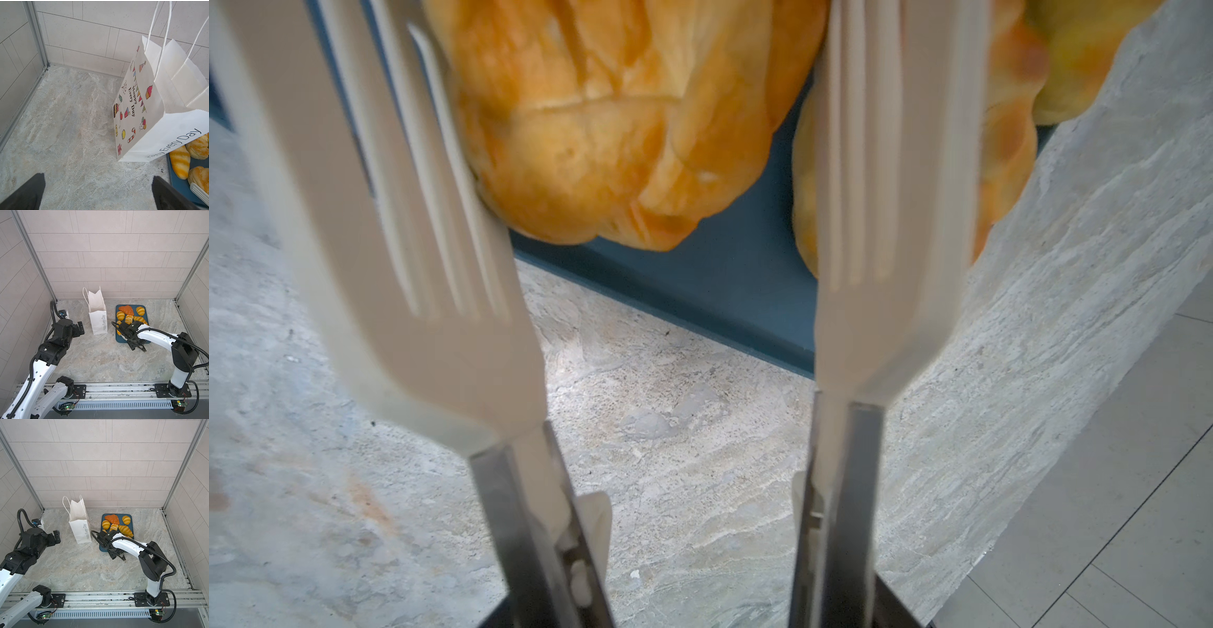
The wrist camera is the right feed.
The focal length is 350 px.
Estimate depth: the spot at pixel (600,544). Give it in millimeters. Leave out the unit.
89
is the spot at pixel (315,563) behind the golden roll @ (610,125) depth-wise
yes
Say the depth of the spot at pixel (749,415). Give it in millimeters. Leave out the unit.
182
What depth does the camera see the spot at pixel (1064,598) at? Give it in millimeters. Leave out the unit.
356
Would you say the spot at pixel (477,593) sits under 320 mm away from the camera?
yes
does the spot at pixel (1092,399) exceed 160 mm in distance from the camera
yes
